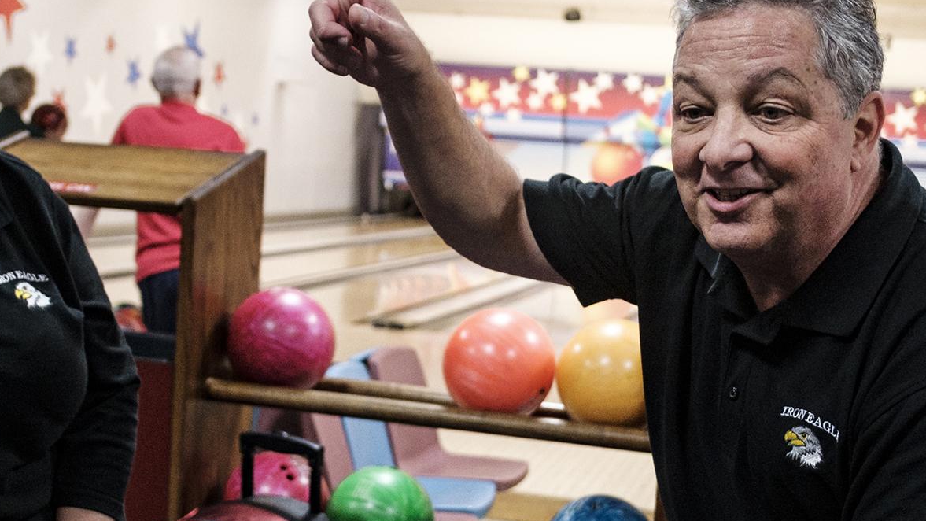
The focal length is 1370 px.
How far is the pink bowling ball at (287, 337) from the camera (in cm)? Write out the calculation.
Endpoints: (227, 337), (334, 337)
True size ≈ 20.2 cm
Size in pixels = 334 - 227 = 107 px
Distance from the camera = focal length × true size / size in pixels = 1370 × 20.2 / 107 = 258.6 cm
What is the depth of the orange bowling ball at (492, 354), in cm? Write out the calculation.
Endpoints: (442, 361), (555, 361)
True size ≈ 21.0 cm
Size in pixels = 555 - 442 = 113 px
Distance from the camera = focal length × true size / size in pixels = 1370 × 21.0 / 113 = 254.6 cm
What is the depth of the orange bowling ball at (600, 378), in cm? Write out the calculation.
Endpoints: (607, 319), (607, 424)
True size ≈ 18.5 cm
Size in pixels = 424 - 319 = 105 px
Distance from the camera = focal length × true size / size in pixels = 1370 × 18.5 / 105 = 241.4 cm
